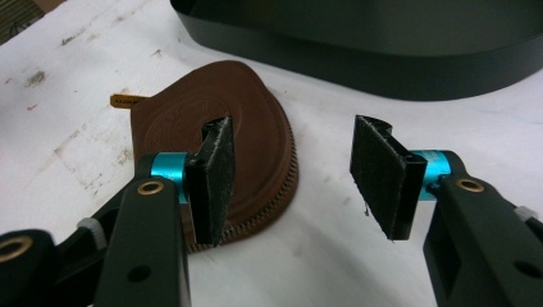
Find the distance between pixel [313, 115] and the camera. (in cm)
16.4 cm

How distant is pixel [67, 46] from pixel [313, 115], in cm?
33.0 cm

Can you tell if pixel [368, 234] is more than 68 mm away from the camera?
yep

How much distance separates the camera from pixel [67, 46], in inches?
12.9 in

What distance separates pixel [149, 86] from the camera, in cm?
23.0 cm

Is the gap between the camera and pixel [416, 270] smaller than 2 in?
nope

